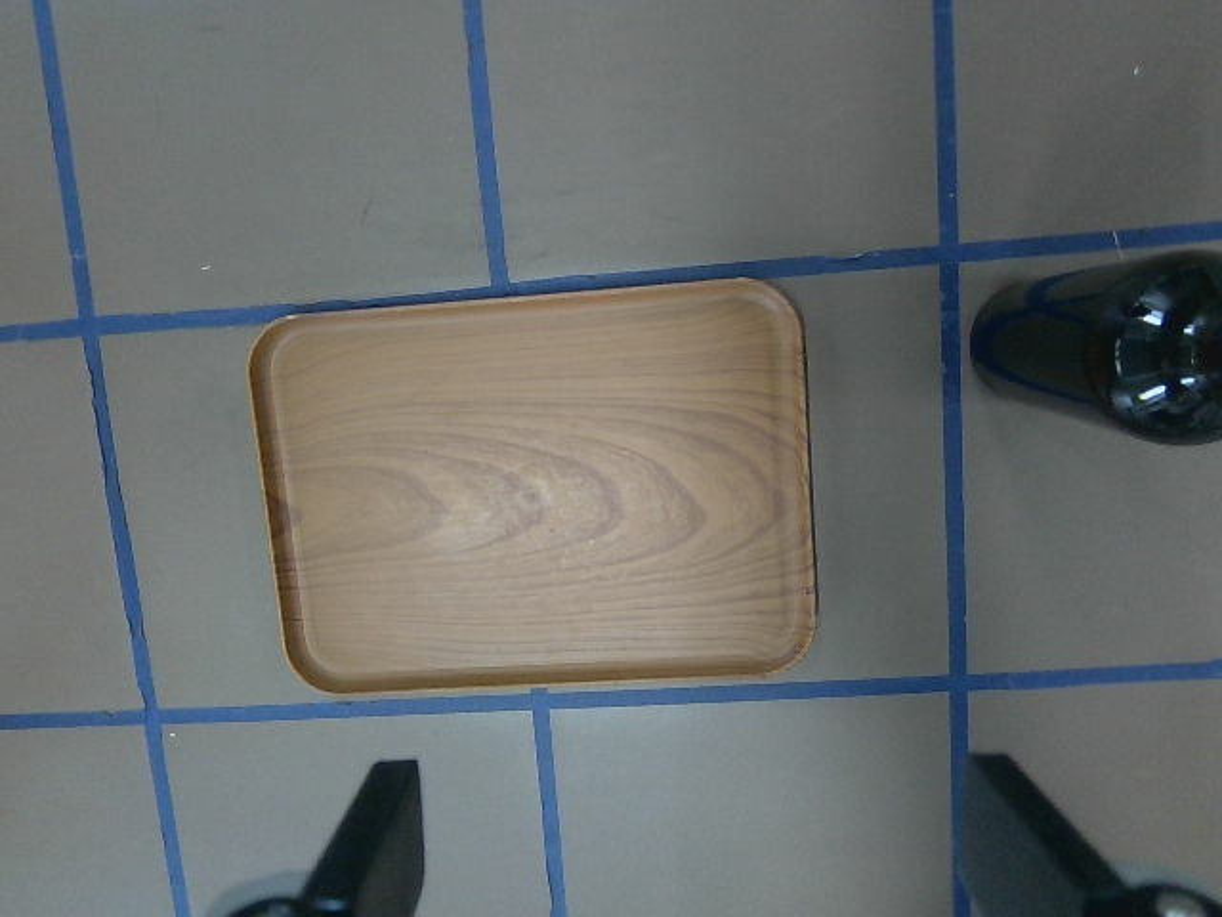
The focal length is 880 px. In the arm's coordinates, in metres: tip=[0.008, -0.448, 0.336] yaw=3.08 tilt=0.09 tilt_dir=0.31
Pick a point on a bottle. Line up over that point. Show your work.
Bottle: pixel (1129, 342)
Where the gripper would land: (689, 479)
Gap right in the picture ≈ 0.160 m
Gap up in the picture ≈ 0.076 m
Picture right, in the arm's axes = (cos(yaw), sin(yaw)) = (cos(3.08), sin(3.08)) = (-0.998, 0.062)
Picture up, in the arm's axes = (-sin(yaw), cos(yaw)) = (-0.062, -0.998)
Move = gap right × picture right + gap up × picture up = 0.160 × (-0.998, 0.062) + 0.076 × (-0.062, -0.998) = (-0.164, -0.066) m
New position = tip + move = (0.008, -0.448) + (-0.164, -0.066) = (-0.156, -0.514) m
Distance to move = √((-0.164)² + (-0.066)²) = 0.177 m
Already lined up (within 0.02 m)? 0.177 ≥ 0.02, so no
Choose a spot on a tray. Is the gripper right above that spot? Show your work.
Tray: pixel (535, 490)
Where the gripper would land: (689, 479)
Gap right in the picture ≈ -0.089 m
Gap up in the picture ≈ -0.006 m
Picture right, in the arm's axes = (cos(yaw), sin(yaw)) = (cos(3.08), sin(3.08)) = (-0.998, 0.062)
Picture up, in the arm's axes = (-sin(yaw), cos(yaw)) = (-0.062, -0.998)
Move = gap right × picture right + gap up × picture up = -0.089 × (-0.998, 0.062) + (-0.006) × (-0.062, -0.998) = (0.089, 0.000) m
New position = tip + move = (0.008, -0.448) + (0.089, 0.000) = (0.097, -0.448) m
Distance to move = √(0.089² + 0.000²) = 0.089 m
Lined up (within 0.02 m)? 0.089 ≥ 0.02, so no
